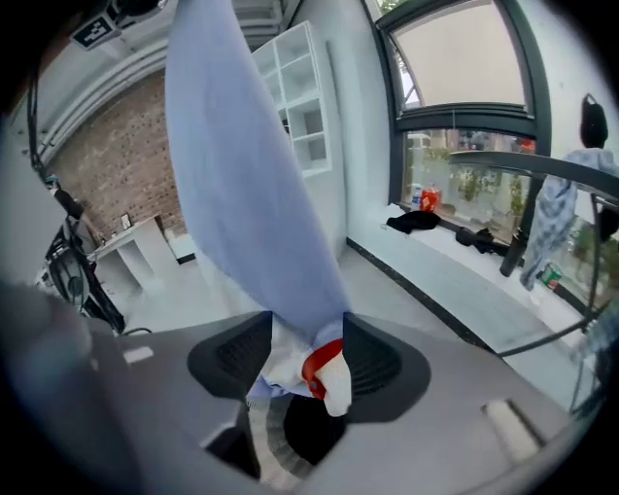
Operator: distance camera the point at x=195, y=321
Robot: 88.8 cm
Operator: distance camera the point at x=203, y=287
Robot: 120.4 cm
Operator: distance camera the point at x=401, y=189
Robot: 102.5 cm
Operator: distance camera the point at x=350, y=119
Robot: 78.9 cm
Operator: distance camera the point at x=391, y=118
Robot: 72.5 cm
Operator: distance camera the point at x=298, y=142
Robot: 95.9 cm
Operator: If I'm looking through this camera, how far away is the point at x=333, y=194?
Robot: 99.3 cm
